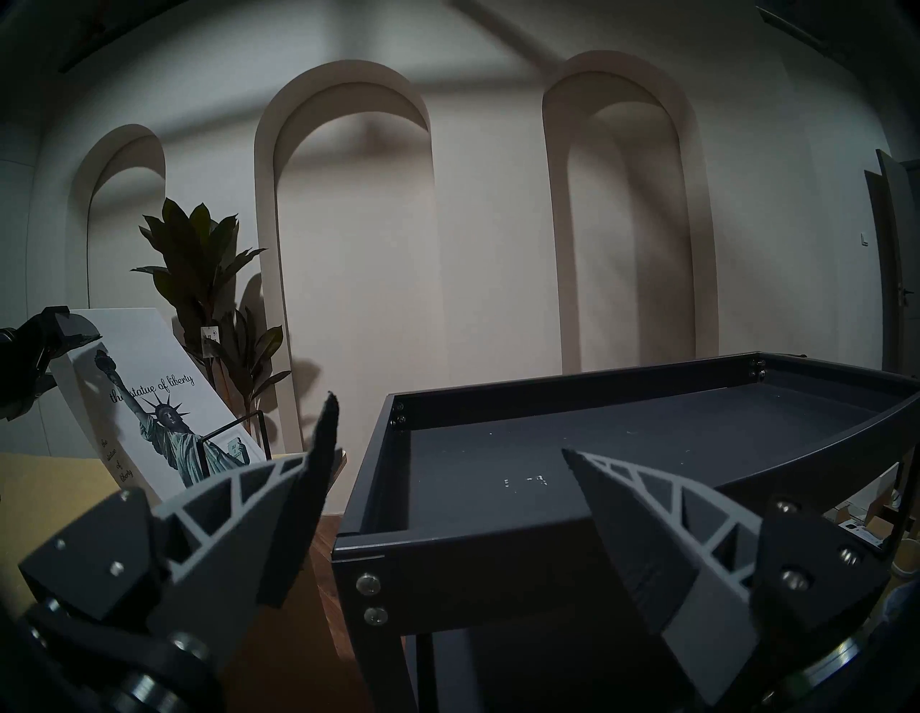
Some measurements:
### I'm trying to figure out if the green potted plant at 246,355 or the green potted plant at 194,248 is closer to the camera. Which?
green potted plant at 194,248

